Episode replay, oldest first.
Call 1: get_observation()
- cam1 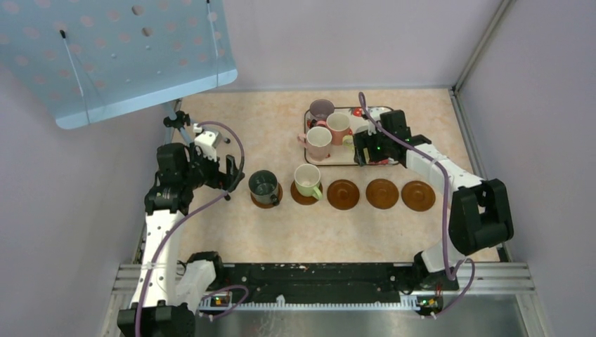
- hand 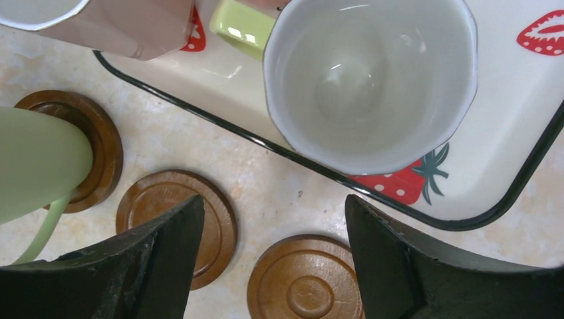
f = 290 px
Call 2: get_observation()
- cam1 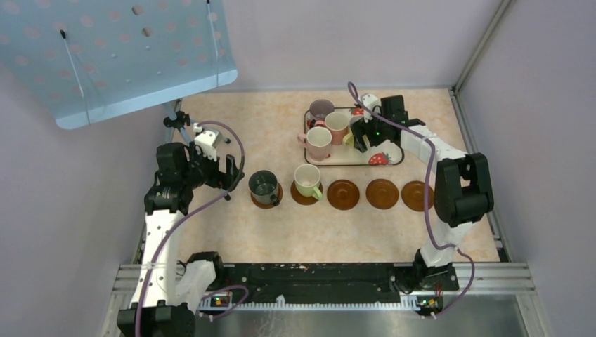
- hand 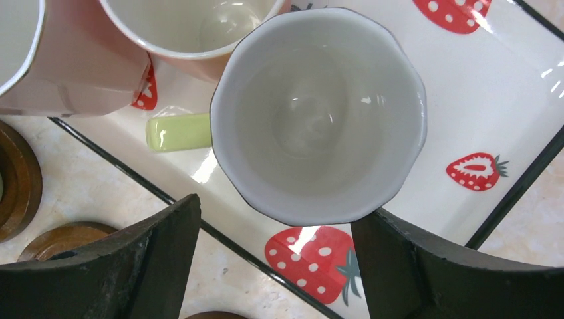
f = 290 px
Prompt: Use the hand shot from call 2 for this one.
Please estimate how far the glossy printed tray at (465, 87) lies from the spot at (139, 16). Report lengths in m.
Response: Going straight from the glossy printed tray at (465, 87) to the spot at (139, 16) covers 0.223 metres.

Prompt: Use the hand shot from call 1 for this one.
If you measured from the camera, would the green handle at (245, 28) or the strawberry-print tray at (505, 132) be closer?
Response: The nearer to the camera, of the green handle at (245, 28) and the strawberry-print tray at (505, 132), is the green handle.

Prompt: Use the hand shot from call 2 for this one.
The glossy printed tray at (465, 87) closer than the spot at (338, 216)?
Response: no

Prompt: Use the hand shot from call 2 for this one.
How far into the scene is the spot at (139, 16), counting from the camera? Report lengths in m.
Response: The photo places the spot at (139, 16) at a depth of 0.126 metres.

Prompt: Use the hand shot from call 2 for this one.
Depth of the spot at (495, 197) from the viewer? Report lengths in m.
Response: The range from the camera to the spot at (495, 197) is 0.222 metres.

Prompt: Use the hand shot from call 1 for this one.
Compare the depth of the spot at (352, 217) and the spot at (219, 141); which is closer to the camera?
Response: From the camera's viewpoint, the closer of the spot at (352, 217) and the spot at (219, 141) is the spot at (352, 217).

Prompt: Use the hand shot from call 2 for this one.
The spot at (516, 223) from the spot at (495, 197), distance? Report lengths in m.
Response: The spot at (516, 223) and the spot at (495, 197) are 0.033 metres apart.

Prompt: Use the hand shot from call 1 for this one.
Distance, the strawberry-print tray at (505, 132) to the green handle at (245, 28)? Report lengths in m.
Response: In the real scene, the strawberry-print tray at (505, 132) and the green handle at (245, 28) are separated by 0.206 metres, point to point.

